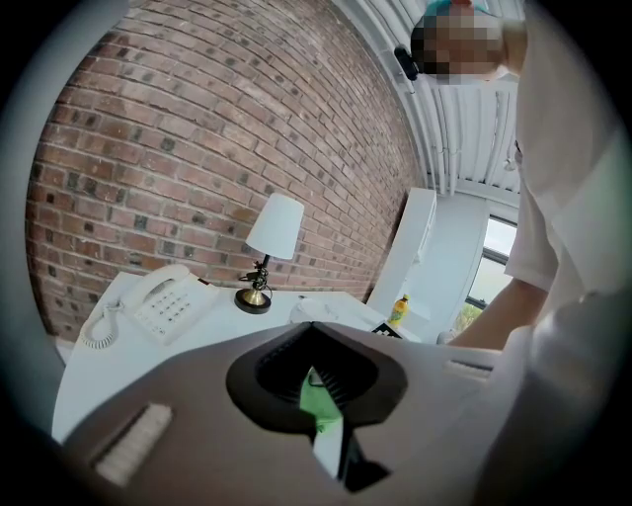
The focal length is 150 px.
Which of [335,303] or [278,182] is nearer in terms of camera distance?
[278,182]

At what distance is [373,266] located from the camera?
1.444 meters

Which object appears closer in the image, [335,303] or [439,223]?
[335,303]

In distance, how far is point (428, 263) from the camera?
2190 millimetres

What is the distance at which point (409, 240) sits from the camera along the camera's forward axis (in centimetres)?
132.9

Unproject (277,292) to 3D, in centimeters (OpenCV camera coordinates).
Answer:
(-17.0, 19.6, 68.2)

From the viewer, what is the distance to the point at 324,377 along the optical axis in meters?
0.085

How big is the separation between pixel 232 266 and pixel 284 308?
10.25 inches

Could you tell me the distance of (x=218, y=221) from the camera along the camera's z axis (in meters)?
0.445

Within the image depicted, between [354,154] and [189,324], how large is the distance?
1.016 metres

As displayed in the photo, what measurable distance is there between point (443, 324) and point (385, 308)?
165.6 cm

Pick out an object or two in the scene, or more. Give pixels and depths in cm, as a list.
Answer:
- cup lid (319, 309): 24.7 cm

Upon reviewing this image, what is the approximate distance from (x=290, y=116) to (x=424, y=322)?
5.697ft

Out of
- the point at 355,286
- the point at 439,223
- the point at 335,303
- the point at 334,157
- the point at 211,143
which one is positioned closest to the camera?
the point at 211,143

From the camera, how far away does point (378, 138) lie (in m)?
0.863

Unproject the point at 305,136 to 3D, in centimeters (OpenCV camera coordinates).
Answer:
(-3.4, -47.9, 53.7)

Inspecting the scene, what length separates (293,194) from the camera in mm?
600

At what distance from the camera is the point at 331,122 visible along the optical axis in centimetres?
58.4
